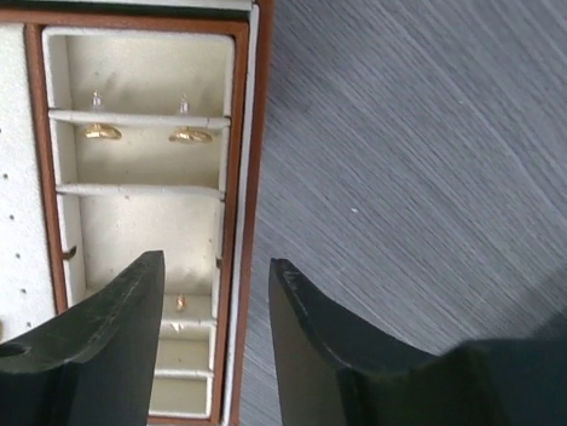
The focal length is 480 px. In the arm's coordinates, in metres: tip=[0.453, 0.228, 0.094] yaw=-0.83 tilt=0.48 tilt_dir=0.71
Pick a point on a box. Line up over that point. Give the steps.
Box: at (50, 87)
Going straight down, the gripper lands at: (214, 246)
Gap right in the picture ≈ -0.048 m
Gap up in the picture ≈ 0.053 m
Picture right, in the arm's axes = (cos(yaw), sin(yaw)) = (cos(-0.83), sin(-0.83)) = (0.675, -0.738)
Picture up, in the arm's axes = (-sin(yaw), cos(yaw)) = (0.738, 0.675)
Move = gap right · picture right + gap up · picture up = -0.048 · (0.675, -0.738) + 0.053 · (0.738, 0.675) = (0.007, 0.071) m
New position = tip + move = (0.453, 0.228) + (0.007, 0.071) = (0.460, 0.299) m
Length of the move = √(0.007² + 0.071²) = 0.071 m
Lined up before moving (within 0.02 m)? 0.071 ≥ 0.02, so no
